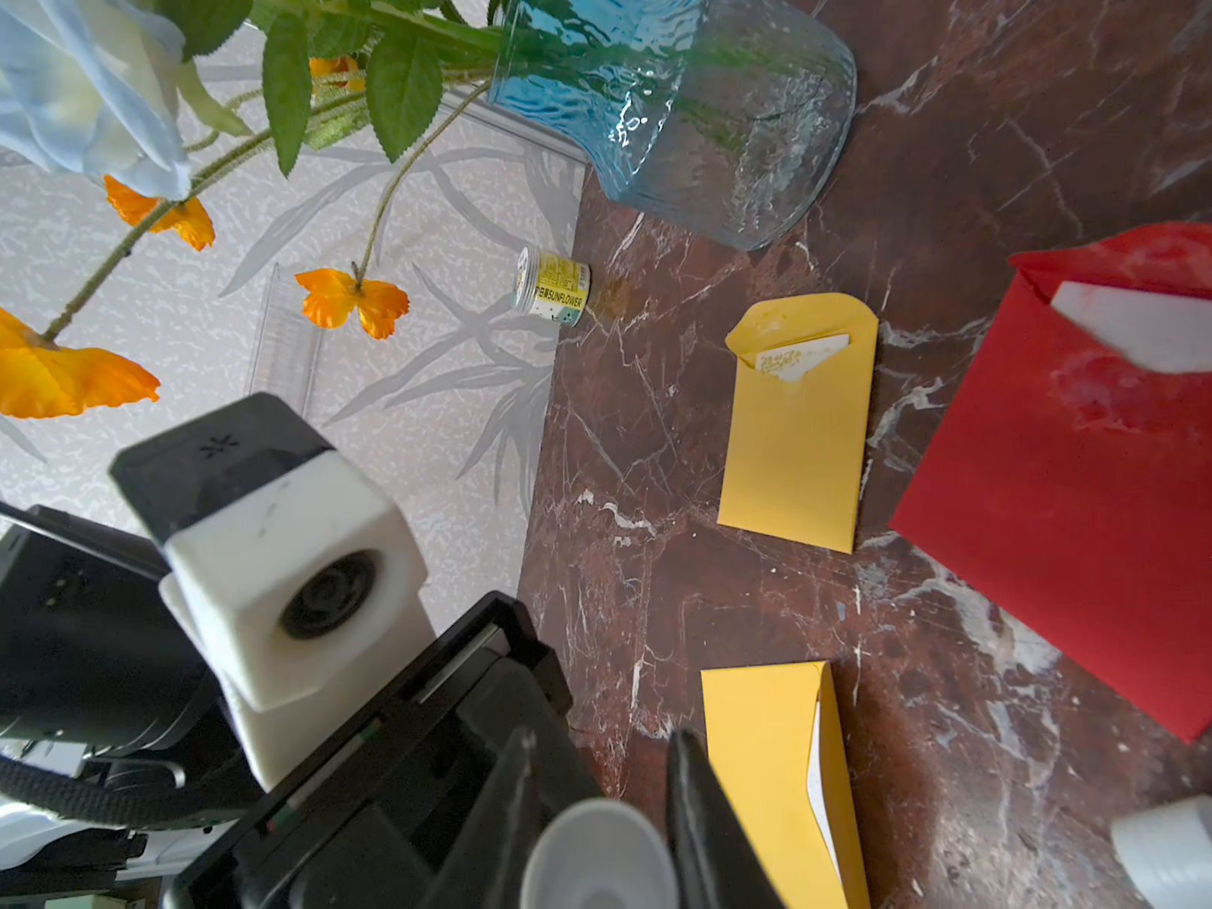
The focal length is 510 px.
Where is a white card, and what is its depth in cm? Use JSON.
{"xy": [1187, 331], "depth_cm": 15.5}
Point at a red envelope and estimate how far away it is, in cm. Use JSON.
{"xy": [1118, 535], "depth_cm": 16.3}
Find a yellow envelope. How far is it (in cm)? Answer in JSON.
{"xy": [792, 458], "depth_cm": 29.8}
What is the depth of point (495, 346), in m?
0.807
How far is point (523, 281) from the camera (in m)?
0.665
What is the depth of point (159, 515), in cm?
8.2
